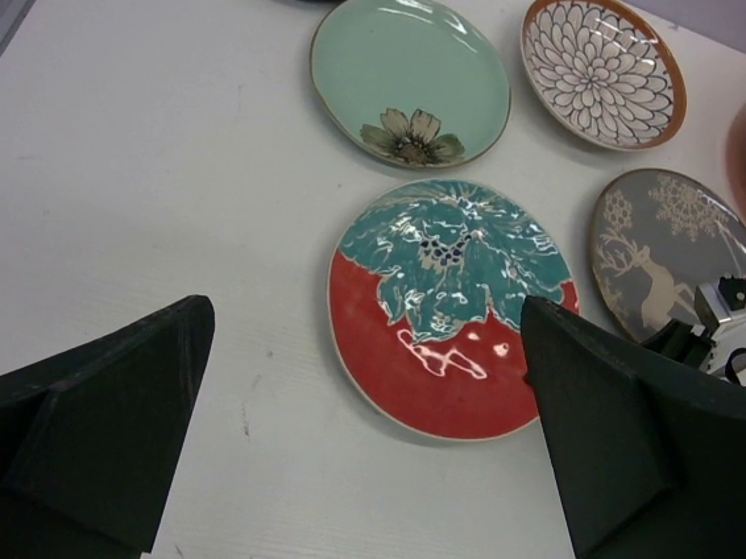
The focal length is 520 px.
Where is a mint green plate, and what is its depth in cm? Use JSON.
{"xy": [406, 77], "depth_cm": 48.8}
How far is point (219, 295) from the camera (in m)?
0.38
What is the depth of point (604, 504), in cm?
9.4
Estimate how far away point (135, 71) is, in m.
0.42
